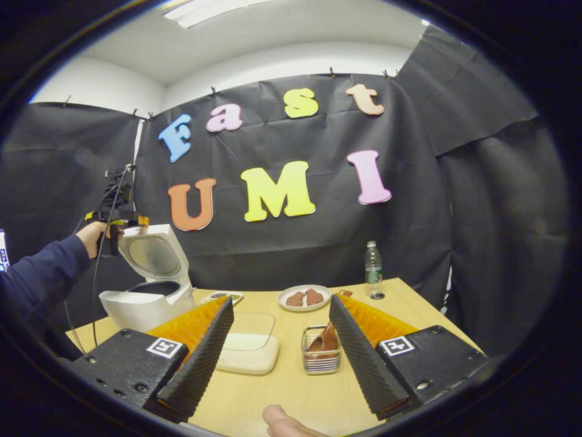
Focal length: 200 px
Q: What depth would a depth sensor at the camera report for the white tray seen at (x=250, y=356)?
A: 0.277 m
Q: What depth would a depth sensor at the camera report for the chopstick holder seen at (x=322, y=359)?
A: 0.264 m
Q: What depth would a depth sensor at the camera report for the surface at (x=153, y=139)?
A: 1.031 m
Q: What depth would a depth sensor at the camera report for the surface at (x=245, y=136)?
A: 0.999 m
Q: What depth would a depth sensor at the camera report for the surface at (x=217, y=162)?
A: 0.983 m
